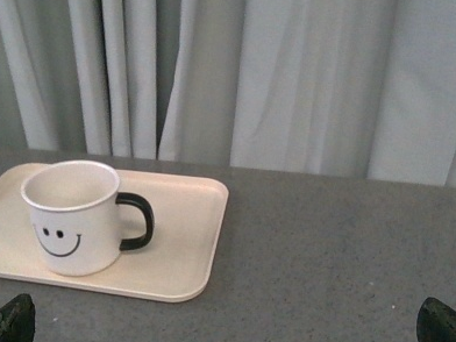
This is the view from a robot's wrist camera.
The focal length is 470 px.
By how much, and which way, is the mug off to the side of the gripper (cm)?
Answer:
13.2cm to the left
how far ahead along the gripper direction is the mug
Give it in cm.
Answer:
about 35.8cm
